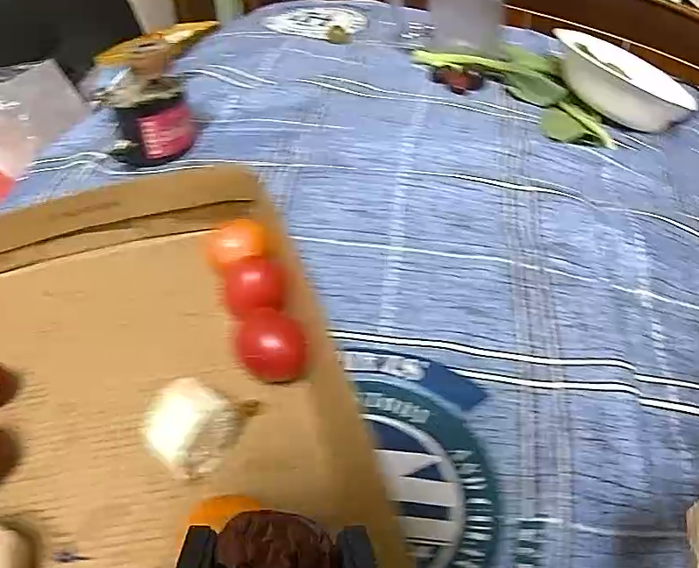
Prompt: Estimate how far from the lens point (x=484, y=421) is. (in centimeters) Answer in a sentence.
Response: It's 22.2 cm away.

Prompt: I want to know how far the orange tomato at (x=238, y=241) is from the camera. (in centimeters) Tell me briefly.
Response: 26.1 cm or so.

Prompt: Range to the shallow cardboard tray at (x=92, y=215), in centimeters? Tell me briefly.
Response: Roughly 28.1 cm.

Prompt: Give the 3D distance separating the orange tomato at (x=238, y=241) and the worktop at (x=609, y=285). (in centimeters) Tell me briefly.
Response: Somewhere around 20.8 cm.

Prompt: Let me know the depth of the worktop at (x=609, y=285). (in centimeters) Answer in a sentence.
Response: It's roughly 29.2 cm from the lens.

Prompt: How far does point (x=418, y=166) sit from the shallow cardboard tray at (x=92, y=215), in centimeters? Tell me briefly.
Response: ~21.4 cm

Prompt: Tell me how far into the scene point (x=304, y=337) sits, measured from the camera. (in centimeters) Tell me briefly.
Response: Maybe 22.0 cm.

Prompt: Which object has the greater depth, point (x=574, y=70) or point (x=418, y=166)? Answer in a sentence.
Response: Point (x=574, y=70), it's more distant.

